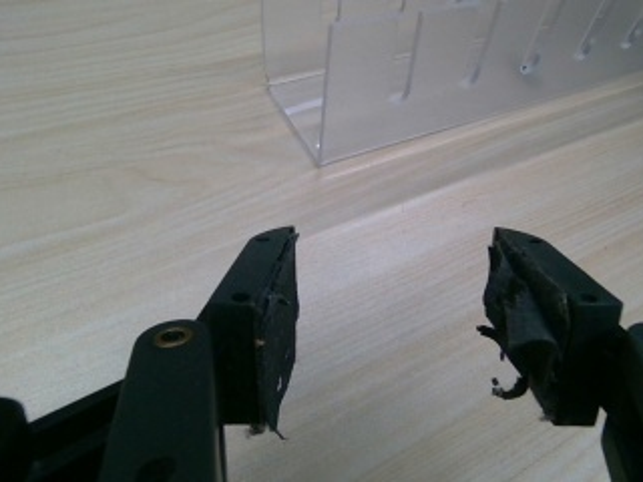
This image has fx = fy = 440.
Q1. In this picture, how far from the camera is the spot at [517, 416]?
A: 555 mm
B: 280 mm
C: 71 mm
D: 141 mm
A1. D: 141 mm

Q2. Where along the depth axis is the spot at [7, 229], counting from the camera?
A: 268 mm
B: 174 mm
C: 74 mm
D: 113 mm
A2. B: 174 mm

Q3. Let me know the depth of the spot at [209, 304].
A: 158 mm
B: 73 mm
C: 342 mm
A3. B: 73 mm

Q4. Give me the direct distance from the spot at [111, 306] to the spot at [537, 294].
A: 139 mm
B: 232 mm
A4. A: 139 mm

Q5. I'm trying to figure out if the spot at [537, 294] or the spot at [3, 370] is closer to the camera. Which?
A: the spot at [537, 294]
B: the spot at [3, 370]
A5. A: the spot at [537, 294]

